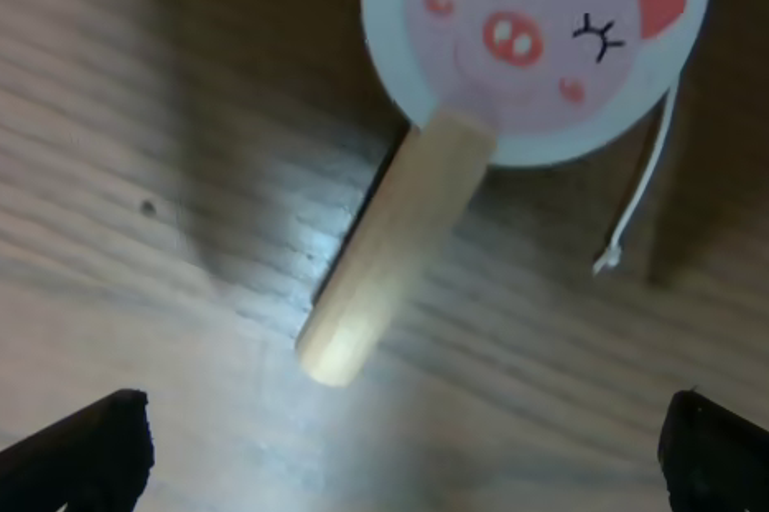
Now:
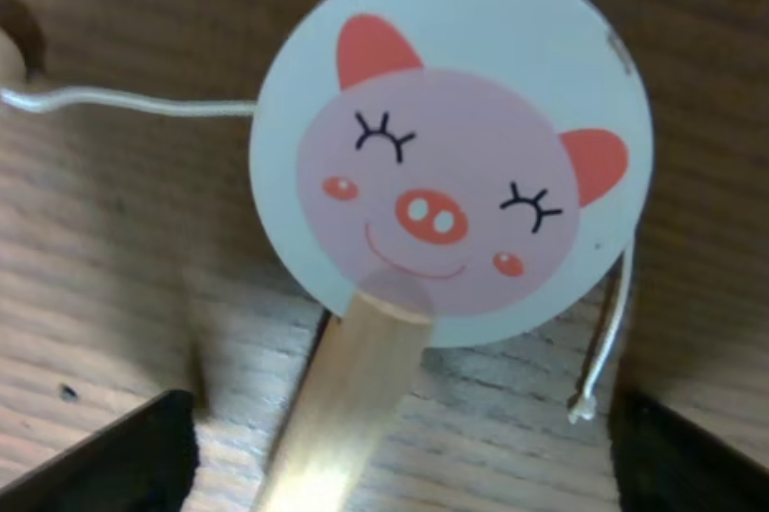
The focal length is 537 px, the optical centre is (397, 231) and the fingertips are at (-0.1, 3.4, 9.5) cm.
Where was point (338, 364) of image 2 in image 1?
[411, 174]
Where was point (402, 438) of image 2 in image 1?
[441, 279]
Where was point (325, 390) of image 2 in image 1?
[396, 198]
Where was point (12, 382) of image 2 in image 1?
[100, 193]
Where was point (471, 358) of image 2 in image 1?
[515, 203]
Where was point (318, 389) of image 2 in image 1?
[390, 196]
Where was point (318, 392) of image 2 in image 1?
[390, 200]
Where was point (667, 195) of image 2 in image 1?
[710, 56]
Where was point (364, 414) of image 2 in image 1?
[426, 223]
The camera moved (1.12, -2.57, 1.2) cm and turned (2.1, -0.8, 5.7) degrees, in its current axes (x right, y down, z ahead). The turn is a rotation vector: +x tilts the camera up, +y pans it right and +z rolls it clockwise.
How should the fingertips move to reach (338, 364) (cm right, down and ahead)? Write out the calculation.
Same point in image 1: (411, 174)
Lens distortion: small
With the camera's turn undone = (411, 174) rotated by (-2.1, 0.8, -5.7) degrees = (414, 192)
Disparity in y = 192 - 364 = -172 px
Pixels from centre = 192 - 231 = -39 px
Depth = (focal length * move down - pixels from centre * move ahead) / disparity = (537 * (-2.57) - (-39) * 1.2) / (-172) = (-1380.09 - (-46.8)) / (-172) = -1333.29 / (-172) = 7.8 cm
Right of the camera = (x - centre x) * depth / focal length = (338 - 397) * 7.8 / 537 = -0.9 cm
Down from the camera = (y - centre y) * depth / focal length = (364 - 231) * 7.8 / 537 = 1.9 cm
From the fingertips = (right, down, depth) - fingertips = (-0.9, 1.9, 7.8) - (-0.1, 3.4, 9.5) = (-0.8, -1.5, -1.7) cm
Is that point where the fingertips would close? no
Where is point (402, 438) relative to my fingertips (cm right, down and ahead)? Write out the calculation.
Same point in image 1: (441, 279)
Lens distortion: small
With the camera's turn undone = (441, 279) rotated by (-2.1, 0.8, -5.7) degrees = (454, 294)
Disparity in y = 294 - 438 = -144 px
Pixels from centre = 294 - 231 = 63 px
Depth = (focal length * move down - pixels from centre * move ahead) / disparity = (537 * (-2.57) - 63 * 1.2) / (-144) = (-1380.09 - 75.6) / (-144) = -1455.69 / (-144) = 10.1 cm
Right of the camera = (x - centre x) * depth / focal length = (402 - 397) * 10.1 / 537 = 0.1 cm
Down from the camera = (y - centre y) * depth / focal length = (438 - 231) * 10.1 / 537 = 3.9 cm
From the fingertips = (right, down, depth) - fingertips = (0.1, 3.9, 10.1) - (-0.1, 3.4, 9.5) = (0.2, 0.5, 0.6) cm
Is that point where the fingertips would close? yes
